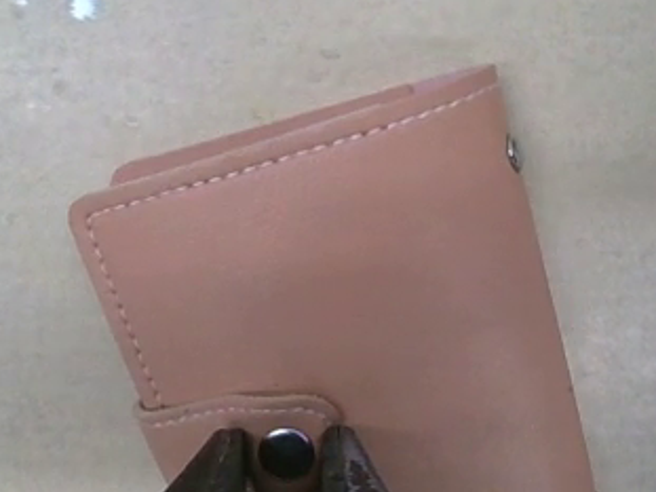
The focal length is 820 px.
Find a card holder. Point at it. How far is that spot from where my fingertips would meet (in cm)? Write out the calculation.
Where the fingertips would meet: pixel (285, 447), depth ≈ 14.8 cm
Card holder: pixel (323, 269), depth ≈ 14.2 cm
Forward = object depth − fingertip depth = 14.2 − 14.8 = -0.6 cm
Right of the fingertips ≈ 0.7 cm
Down from the fingertips ≈ -3.2 cm
Distance = √(forward² + right² + down²) = √((-0.6)² + 0.7² + (-3.2)²) = 3.3 cm
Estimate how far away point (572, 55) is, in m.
0.147
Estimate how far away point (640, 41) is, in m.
0.146
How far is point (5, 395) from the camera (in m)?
0.168
